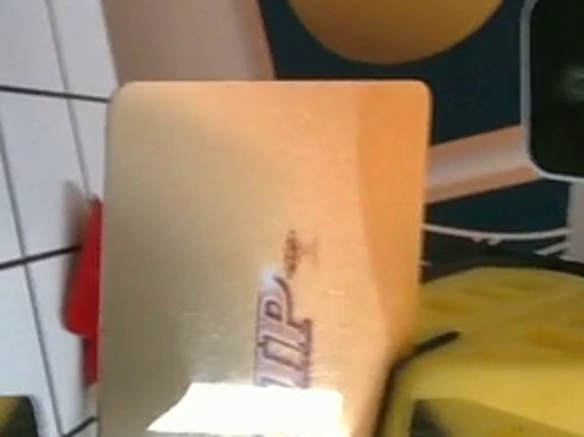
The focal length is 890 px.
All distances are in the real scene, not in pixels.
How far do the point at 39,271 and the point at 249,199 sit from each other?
1.391 ft

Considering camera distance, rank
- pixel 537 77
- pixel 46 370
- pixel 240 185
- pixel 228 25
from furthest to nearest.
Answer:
1. pixel 228 25
2. pixel 46 370
3. pixel 537 77
4. pixel 240 185

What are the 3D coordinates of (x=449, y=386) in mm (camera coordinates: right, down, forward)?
(20, 22, 123)

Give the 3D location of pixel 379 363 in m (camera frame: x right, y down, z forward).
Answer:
(0.011, 0.019, 0.120)

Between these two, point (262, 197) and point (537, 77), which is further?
point (537, 77)

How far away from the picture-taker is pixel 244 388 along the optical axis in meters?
0.112

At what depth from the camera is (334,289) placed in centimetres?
11.4

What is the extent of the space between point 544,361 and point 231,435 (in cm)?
4.5

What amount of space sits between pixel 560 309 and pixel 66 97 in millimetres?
483

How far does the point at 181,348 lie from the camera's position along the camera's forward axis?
0.354 ft

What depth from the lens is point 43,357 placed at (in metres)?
0.494

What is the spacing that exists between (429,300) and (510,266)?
4.2 cm

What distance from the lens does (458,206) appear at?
2.293 ft

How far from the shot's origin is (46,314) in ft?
1.658

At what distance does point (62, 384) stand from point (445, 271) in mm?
379

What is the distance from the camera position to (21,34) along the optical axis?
1.763 ft

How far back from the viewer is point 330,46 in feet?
2.330

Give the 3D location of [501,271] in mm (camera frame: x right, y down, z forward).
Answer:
(40, 10, 179)

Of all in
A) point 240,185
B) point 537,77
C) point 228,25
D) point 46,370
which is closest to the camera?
point 240,185

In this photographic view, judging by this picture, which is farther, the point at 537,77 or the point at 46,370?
the point at 46,370

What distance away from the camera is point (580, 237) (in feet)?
0.681

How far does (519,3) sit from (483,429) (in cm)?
64.3
